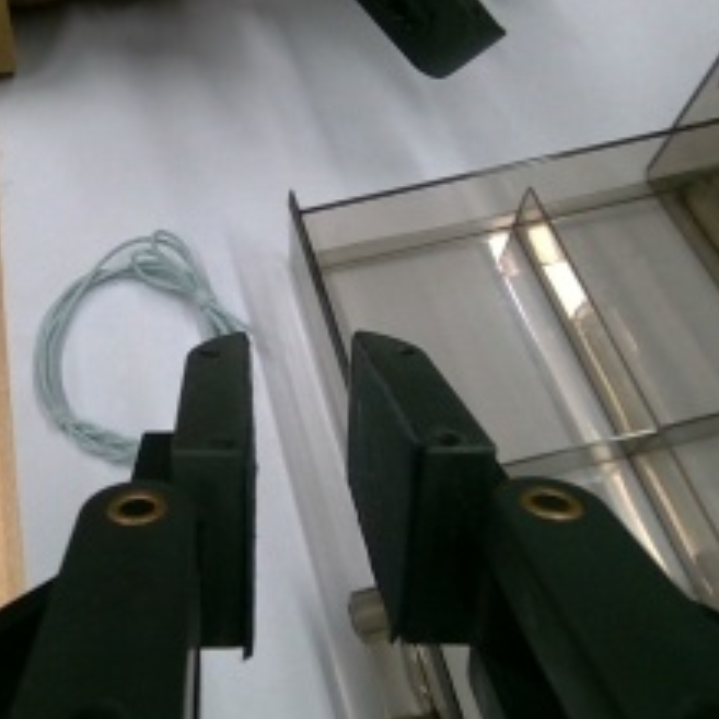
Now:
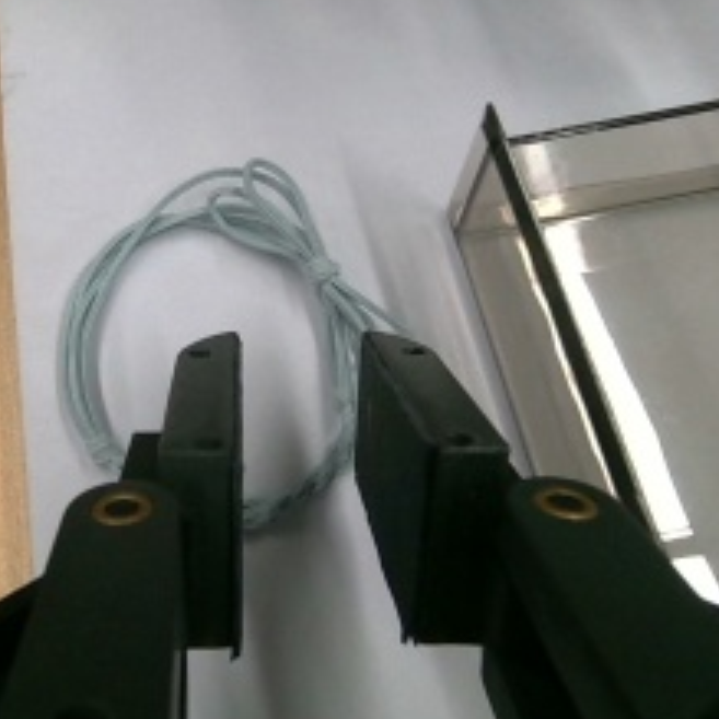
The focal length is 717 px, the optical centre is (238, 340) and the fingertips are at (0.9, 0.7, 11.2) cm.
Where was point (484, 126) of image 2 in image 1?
[289, 203]
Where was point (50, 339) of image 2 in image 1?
[29, 353]
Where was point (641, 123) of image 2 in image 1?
[383, 197]
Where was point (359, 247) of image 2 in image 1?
[232, 284]
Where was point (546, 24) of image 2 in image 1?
[367, 134]
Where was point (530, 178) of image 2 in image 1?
[316, 238]
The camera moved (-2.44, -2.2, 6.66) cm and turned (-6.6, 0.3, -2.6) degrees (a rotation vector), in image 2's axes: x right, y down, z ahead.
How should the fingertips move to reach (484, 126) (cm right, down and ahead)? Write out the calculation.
Same point in image 1: (289, 203)
Lens distortion: small
Without the rotation = (289, 203) rotated by (6.6, -0.3, 2.6) degrees = (295, 118)
Disparity in x = 295 - 484 = -189 px
Pixels from centre = 295 - 238 = 57 px
Depth = (focal length · move right - pixels from centre · move ahead) / disparity = (717 · (-2.44) - 57 · 6.66) / (-189) = (-1749.48 - 379.62) / (-189) = -2129.1 / (-189) = 11.3 cm
Right of the camera = (x - centre x) · depth / focal length = (484 - 238) · 11.3 / 717 = 3.9 cm
Down from the camera = (y - centre y) · depth / focal length = (126 - 340) · 11.3 / 717 = -3.4 cm
From the fingertips = (right, down, depth) - fingertips = (3.9, -3.4, 11.3) - (0.9, 0.7, 11.2) = (3.0, -4.1, 0.1) cm
Between the fingers? no
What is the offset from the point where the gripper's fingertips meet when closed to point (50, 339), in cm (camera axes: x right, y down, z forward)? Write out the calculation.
Same point in image 1: (29, 353)
Lens distortion: small
Without the rotation = (29, 353) rotated by (6.6, -0.3, 2.6) degrees = (25, 260)
Disparity in y = 260 - 339 = -79 px
Pixels from centre = 260 - 340 = -80 px
Depth = (focal length · move down - pixels from centre · move ahead) / disparity = (717 · (-2.2) - (-80) · 6.66) / (-79) = (-1577.4 - (-532.8)) / (-79) = -1044.6 / (-79) = 13.2 cm
Right of the camera = (x - centre x) · depth / focal length = (50 - 238) · 13.2 / 717 = -3.5 cm
Down from the camera = (y - centre y) · depth / focal length = (339 - 340) · 13.2 / 717 = 0.0 cm
From the fingertips = (right, down, depth) - fingertips = (-3.5, 0.0, 13.2) - (0.9, 0.7, 11.2) = (-4.4, -0.7, 2.0) cm
Between the fingers? no
